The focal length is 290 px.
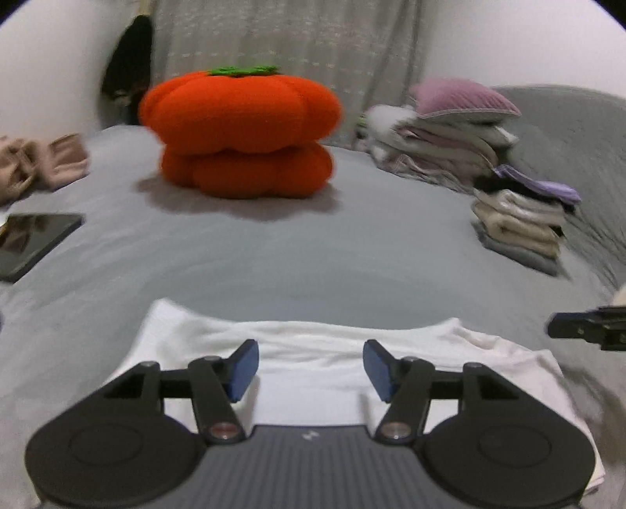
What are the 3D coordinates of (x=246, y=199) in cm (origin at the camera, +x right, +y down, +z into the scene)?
(-10.9, -12.9, 48.0)

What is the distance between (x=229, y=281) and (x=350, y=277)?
128mm

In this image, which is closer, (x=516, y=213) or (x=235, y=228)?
(x=235, y=228)

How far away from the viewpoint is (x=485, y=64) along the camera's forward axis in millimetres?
1190

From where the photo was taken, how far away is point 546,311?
33.0 cm

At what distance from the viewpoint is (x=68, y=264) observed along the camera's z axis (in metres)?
0.230

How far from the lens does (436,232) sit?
0.517m

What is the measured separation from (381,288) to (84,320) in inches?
11.25

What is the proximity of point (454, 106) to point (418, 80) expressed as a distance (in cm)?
161.5

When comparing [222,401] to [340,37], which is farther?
[340,37]

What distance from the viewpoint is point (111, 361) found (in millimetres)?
159

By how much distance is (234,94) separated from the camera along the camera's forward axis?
0.353 meters

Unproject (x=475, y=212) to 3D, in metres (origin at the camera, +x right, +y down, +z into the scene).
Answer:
(0.389, -0.146, 0.594)

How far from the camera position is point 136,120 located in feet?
5.969

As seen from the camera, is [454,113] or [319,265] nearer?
[319,265]

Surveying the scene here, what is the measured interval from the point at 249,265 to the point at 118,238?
17.2cm

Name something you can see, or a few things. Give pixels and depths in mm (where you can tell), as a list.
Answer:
- orange pumpkin cushion [243,133]: 380 mm
- mauve pillow [462,100]: 793 mm
- dark tablet [33,241]
- white garment [313,352]: 200 mm

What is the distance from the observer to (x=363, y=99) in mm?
2023
